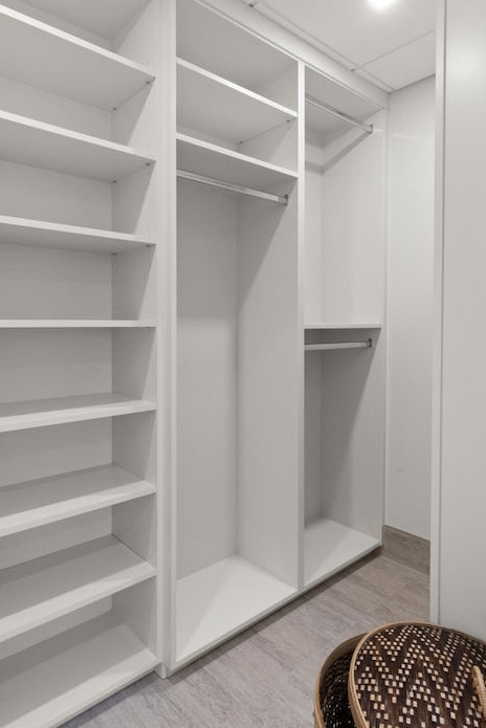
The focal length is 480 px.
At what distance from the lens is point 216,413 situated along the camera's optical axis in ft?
8.03

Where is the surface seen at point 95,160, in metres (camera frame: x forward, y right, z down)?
(1.66, -0.52, -0.72)

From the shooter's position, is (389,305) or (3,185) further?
(389,305)

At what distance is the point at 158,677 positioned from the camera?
1839mm

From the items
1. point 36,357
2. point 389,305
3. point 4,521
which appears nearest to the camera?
point 4,521

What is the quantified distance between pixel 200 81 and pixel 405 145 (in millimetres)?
1247

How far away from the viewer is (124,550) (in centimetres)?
195

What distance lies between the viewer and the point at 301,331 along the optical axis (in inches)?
84.5

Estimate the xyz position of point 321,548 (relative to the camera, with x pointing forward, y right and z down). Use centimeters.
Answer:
(267, 42, 97)

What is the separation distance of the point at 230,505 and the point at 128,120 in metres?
1.86

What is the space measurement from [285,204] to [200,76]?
2.13 ft

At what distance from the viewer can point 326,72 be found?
2141 millimetres

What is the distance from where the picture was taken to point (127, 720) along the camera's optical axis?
1.66m

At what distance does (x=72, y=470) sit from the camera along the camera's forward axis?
75.6 inches

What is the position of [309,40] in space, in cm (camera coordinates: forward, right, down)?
(201, 29, -142)

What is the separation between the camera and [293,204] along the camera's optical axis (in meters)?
2.11

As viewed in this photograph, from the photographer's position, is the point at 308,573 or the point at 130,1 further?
the point at 308,573

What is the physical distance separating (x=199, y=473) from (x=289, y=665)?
0.86 metres

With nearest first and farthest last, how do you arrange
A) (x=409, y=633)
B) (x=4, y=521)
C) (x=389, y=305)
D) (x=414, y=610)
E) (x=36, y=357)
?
1. (x=409, y=633)
2. (x=4, y=521)
3. (x=36, y=357)
4. (x=414, y=610)
5. (x=389, y=305)

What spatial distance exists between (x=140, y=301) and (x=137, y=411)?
1.32 feet

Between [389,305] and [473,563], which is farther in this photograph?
[389,305]

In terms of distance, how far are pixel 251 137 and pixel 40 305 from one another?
51.0 inches

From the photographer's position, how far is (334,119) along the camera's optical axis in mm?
2530
